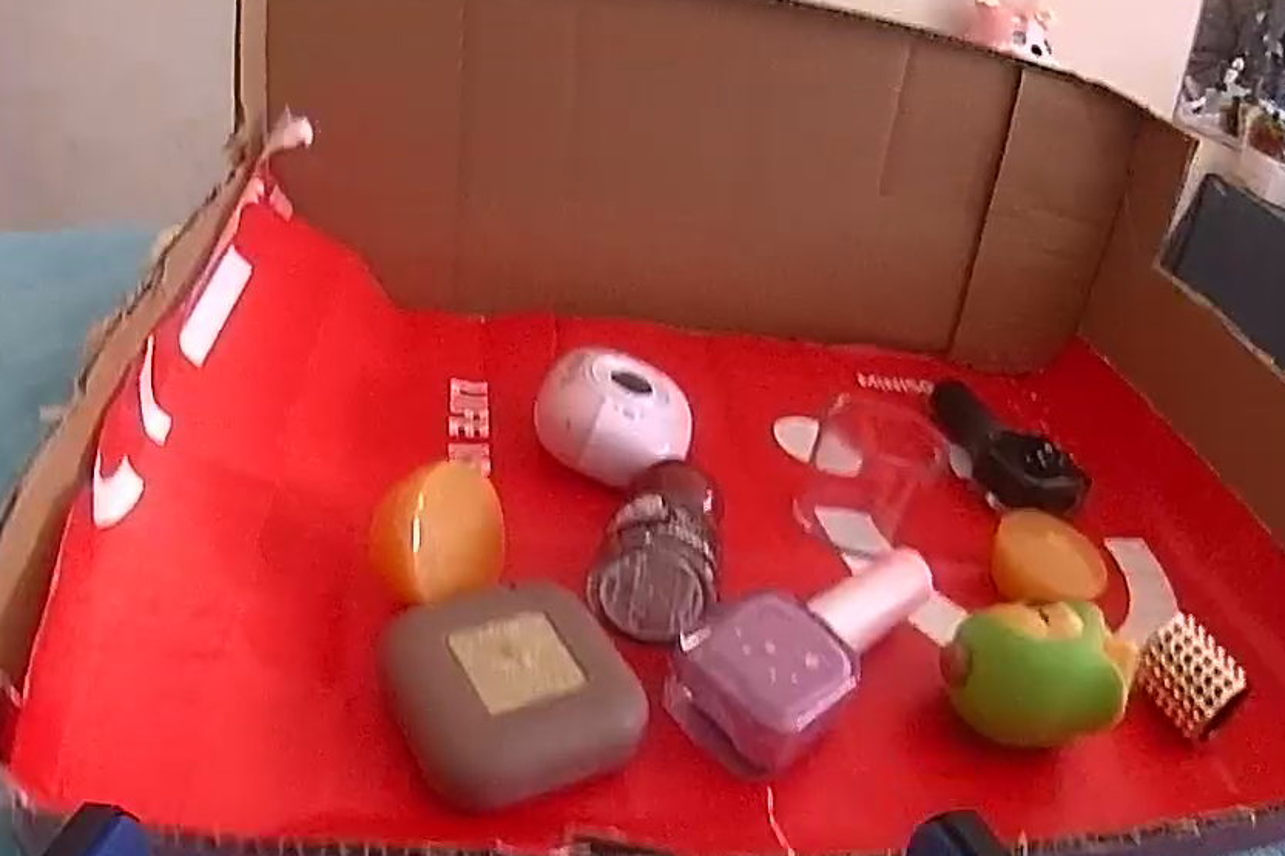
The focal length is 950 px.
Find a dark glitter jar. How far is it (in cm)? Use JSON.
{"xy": [659, 554], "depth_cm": 21.3}
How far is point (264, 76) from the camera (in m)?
0.300
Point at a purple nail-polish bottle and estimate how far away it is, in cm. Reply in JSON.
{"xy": [787, 665], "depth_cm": 19.8}
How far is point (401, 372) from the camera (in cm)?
32.1
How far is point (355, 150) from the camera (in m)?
0.321
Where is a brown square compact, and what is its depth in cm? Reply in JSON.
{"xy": [512, 680], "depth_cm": 19.0}
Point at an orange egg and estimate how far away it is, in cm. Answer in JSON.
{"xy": [435, 534], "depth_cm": 21.1}
